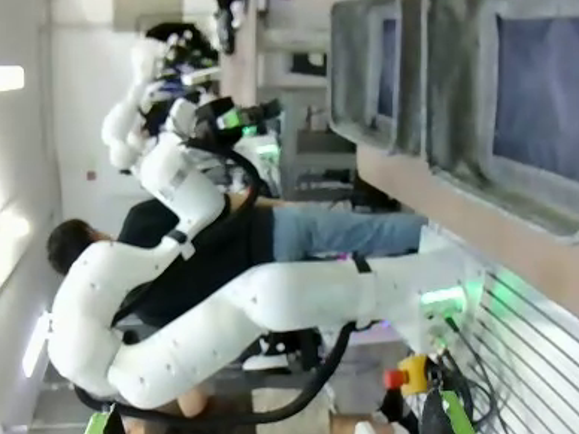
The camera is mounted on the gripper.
Prompt: Is it the spot at (573, 230) or the spot at (285, 0) that's farther from the camera? Reply in plain English.
Response: Of the spot at (573, 230) and the spot at (285, 0), the camera is farther from the spot at (285, 0).

Prompt: What's the length of the vector from the spot at (15, 139) to the spot at (276, 184)? Reply in plain English.
Response: The distance from the spot at (15, 139) to the spot at (276, 184) is 9.7 feet.

Prompt: Tell me if the spot at (15, 139) is nearer to the camera than 20 feet. Write 1 for yes and 0 for no.
Response: 1

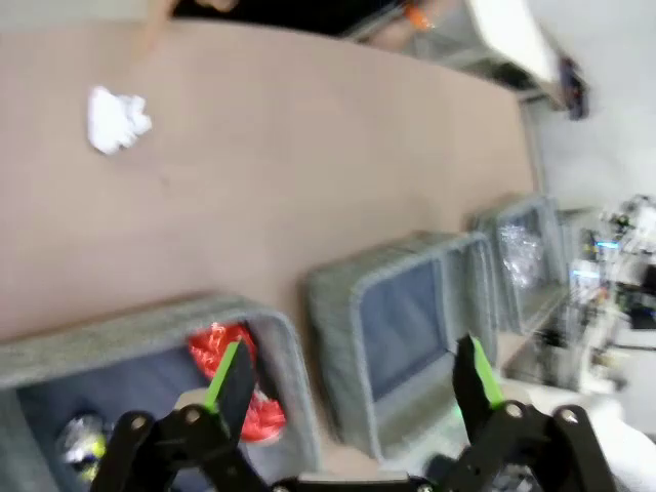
Prompt: Is it the spot at (495, 418) or the spot at (426, 171) that's farther from the camera? Reply in plain English.
Response: Of the spot at (495, 418) and the spot at (426, 171), the camera is farther from the spot at (426, 171).

Prompt: What's the length of the vector from the spot at (625, 149) to the spot at (426, 171)? Reply in plain English.
Response: The distance from the spot at (625, 149) to the spot at (426, 171) is 10.1 feet.

Prompt: Tell me if the spot at (448, 372) is nearer to the camera than 0.8 feet. Write 1 for yes and 0 for no.
Response: 0

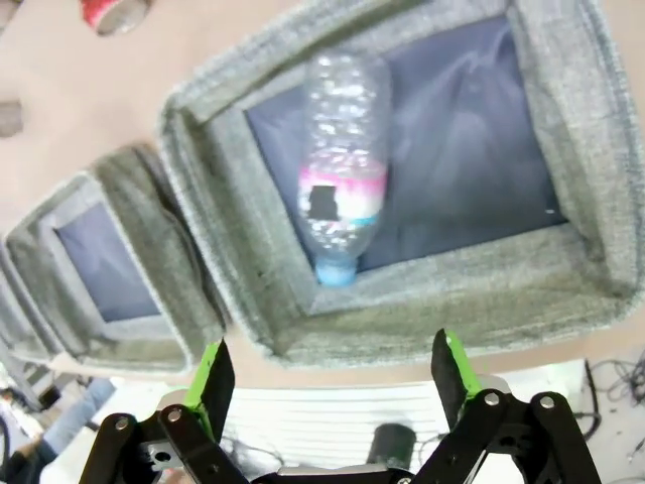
Prompt: Is it the spot at (485, 39) or the spot at (601, 355) that's farther from the camera? Reply in plain English.
Response: Of the spot at (485, 39) and the spot at (601, 355), the camera is farther from the spot at (601, 355).

Prompt: What's the length of the vector from the spot at (601, 355) to the spot at (366, 156)? Reply in plain English.
Response: The distance from the spot at (601, 355) to the spot at (366, 156) is 1.0 feet.

Prompt: Tell me if the spot at (546, 386) is nearer to the camera than 0.8 feet. Write 1 for yes and 0 for no.
Response: 0

